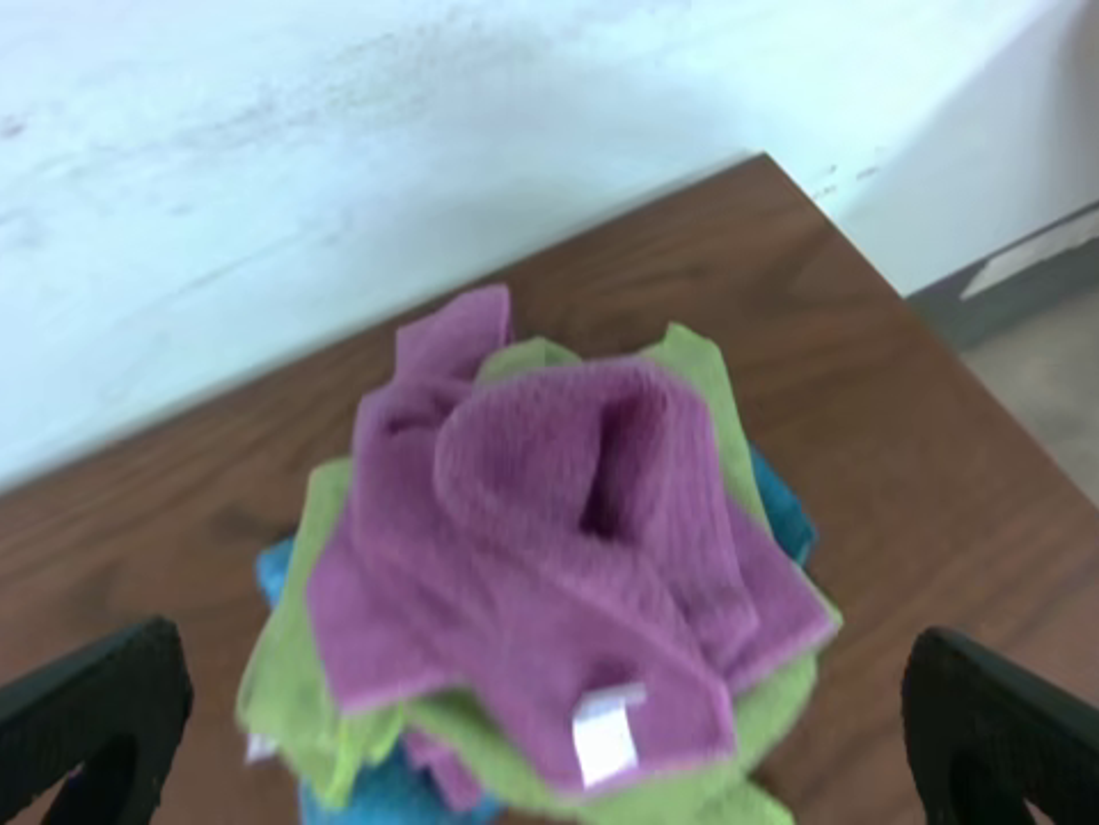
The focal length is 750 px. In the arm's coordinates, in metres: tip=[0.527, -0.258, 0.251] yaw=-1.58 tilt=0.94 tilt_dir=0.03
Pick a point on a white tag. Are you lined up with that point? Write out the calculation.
White tag: pixel (598, 725)
Where the gripper would land if it went straight down: (566, 766)
Offset right in the picture ≈ 0.011 m
Offset up in the picture ≈ 0.012 m
Picture right, in the arm's axes = (cos(yaw), sin(yaw)) = (cos(-1.58), sin(-1.58)) = (-0.009, -1.000)
Picture up, in the arm's axes = (-sin(yaw), cos(yaw)) = (1.000, -0.009)
Move = offset right * picture right + offset up * picture up = 0.011 * (-0.009, -1.000) + 0.012 * (1.000, -0.009) = (0.012, -0.011) m
Target = tip + move = (0.527, -0.258) + (0.012, -0.011) = (0.539, -0.269) m
Length of the move = sqrt(0.012^2 + (-0.011)^2) = 0.016 m
Lined up (within 0.02 m)? 0.016 < 0.02, so yes
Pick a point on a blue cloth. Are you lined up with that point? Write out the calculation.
Blue cloth: pixel (394, 782)
Where the gripper would land if it went straight down: (566, 766)
Offset right in the picture ≈ -0.070 m
Offset up in the picture ≈ -0.004 m
Picture right, in the arm's axes = (cos(yaw), sin(yaw)) = (cos(-1.58), sin(-1.58)) = (-0.009, -1.000)
Picture up, in the arm's axes = (-sin(yaw), cos(yaw)) = (1.000, -0.009)
Move = offset right * picture right + offset up * picture up = -0.070 * (-0.009, -1.000) + (-0.004) * (1.000, -0.009) = (-0.003, 0.070) m
Target = tip + move = (0.527, -0.258) + (-0.003, 0.070) = (0.524, -0.188) m
Length of the move = sqrt((-0.003)^2 + 0.070^2) = 0.070 m
Lined up (within 0.02 m)? 0.070 >= 0.02, so no
